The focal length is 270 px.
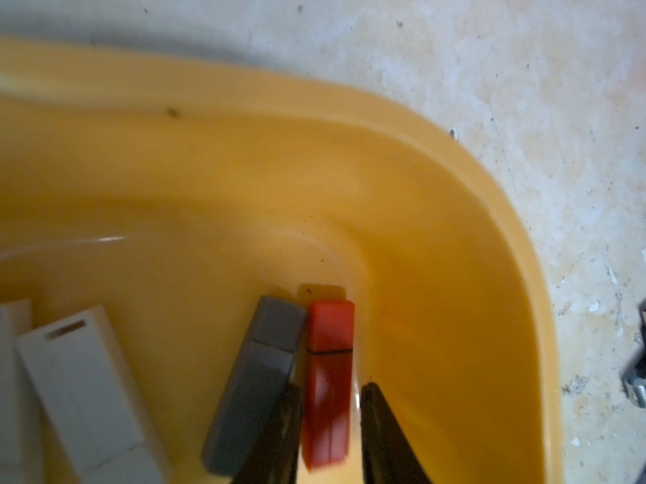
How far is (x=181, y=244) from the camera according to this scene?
91 millimetres

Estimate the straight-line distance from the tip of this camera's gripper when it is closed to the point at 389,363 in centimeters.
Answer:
2.1

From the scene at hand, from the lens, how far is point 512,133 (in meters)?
0.138

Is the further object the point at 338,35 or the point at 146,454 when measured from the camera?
the point at 338,35

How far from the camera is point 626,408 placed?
0.164 m

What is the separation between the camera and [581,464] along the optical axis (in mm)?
151

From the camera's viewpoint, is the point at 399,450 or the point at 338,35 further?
the point at 338,35

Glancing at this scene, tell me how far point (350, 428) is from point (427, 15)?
6.79 inches

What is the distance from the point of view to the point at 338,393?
97 millimetres

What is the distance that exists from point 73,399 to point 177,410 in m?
0.027

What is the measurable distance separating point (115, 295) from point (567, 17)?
257 mm

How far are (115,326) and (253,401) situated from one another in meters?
0.048

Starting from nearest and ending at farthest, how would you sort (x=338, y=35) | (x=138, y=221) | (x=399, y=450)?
(x=399, y=450) → (x=138, y=221) → (x=338, y=35)

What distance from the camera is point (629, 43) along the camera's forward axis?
167 mm

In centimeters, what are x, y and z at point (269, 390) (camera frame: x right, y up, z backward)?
(-1.7, -4.6, -9.1)

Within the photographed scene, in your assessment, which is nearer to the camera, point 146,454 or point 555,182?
point 146,454

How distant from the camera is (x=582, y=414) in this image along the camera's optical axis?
15.2 centimetres

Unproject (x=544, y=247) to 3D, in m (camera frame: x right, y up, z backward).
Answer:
(0.123, -0.003, -0.144)

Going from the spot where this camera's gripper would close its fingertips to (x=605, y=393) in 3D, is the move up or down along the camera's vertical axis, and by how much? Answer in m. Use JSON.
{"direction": "down", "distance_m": 0.037}

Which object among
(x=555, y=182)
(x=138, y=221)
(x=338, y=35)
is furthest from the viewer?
(x=555, y=182)

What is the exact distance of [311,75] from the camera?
108 mm

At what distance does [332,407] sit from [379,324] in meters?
0.032

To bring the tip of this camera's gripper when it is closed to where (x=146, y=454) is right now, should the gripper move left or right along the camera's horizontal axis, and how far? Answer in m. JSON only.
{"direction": "left", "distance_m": 0.058}

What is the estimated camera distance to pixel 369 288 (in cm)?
10.5

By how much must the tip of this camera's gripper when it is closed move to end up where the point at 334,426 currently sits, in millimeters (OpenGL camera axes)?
(-1, -11, -1)

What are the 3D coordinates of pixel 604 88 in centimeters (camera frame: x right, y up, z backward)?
(17.6, 9.0, -15.9)

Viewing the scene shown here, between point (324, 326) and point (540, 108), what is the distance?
0.161 metres
